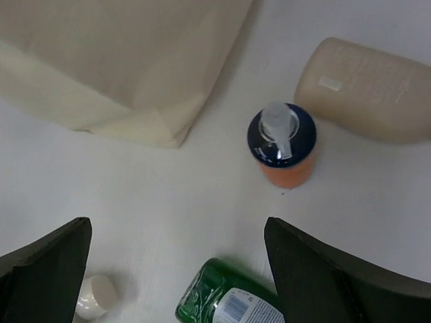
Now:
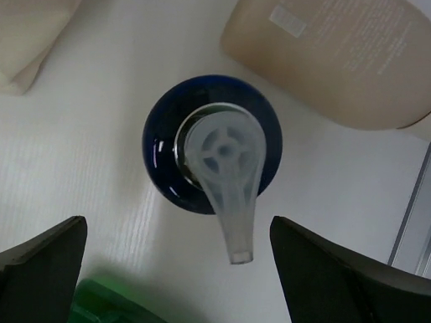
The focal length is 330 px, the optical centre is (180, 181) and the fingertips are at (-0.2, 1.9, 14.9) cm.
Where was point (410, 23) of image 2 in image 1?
[412, 71]
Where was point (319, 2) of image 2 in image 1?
[347, 70]
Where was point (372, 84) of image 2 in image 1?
[393, 109]
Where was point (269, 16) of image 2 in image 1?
[318, 82]
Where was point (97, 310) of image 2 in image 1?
[222, 275]
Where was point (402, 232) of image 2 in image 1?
out of view
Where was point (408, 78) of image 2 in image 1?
[418, 102]
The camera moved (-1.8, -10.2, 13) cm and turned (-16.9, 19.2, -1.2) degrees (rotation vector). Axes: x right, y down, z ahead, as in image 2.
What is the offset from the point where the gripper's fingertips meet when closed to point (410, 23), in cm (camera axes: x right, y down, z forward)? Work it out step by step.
Match in image 1: (412, 71)
Lens distortion: small
Without the rotation = (412, 71) rotated by (16.9, -19.2, 1.2) degrees = (296, -19)
Disparity in x = 296 - 410 = -114 px
Pixels from centre = 296 - 180 = 116 px
Depth = (focal length * move right - pixels from centre * move ahead) / disparity = (330 * (-1.8) - 116 * 13) / (-114) = (-594 - 1508) / (-114) = -2102 / (-114) = 18.4 cm
Right of the camera ≈ 13.0 cm
Down from the camera ≈ -9.0 cm
Offset = (right, down, depth) - fingertips = (13.0, -9.0, 18.4) - (-0.2, 1.9, 14.9) = (13.2, -10.9, 3.5) cm
Between the fingers? no
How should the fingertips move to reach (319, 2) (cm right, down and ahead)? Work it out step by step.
Match in image 1: (347, 70)
Lens distortion: small
Without the rotation = (347, 70) rotated by (16.9, -19.2, 1.2) degrees = (241, -31)
Disparity in x = 241 - 319 = -78 px
Pixels from centre = 241 - 180 = 61 px
Depth = (focal length * move right - pixels from centre * move ahead) / disparity = (330 * (-1.8) - 61 * 13) / (-78) = (-594 - 793) / (-78) = -1387 / (-78) = 17.8 cm
Right of the camera ≈ 7.6 cm
Down from the camera ≈ -9.9 cm
Offset = (right, down, depth) - fingertips = (7.6, -9.9, 17.8) - (-0.2, 1.9, 14.9) = (7.8, -11.8, 2.9) cm
Between the fingers? no
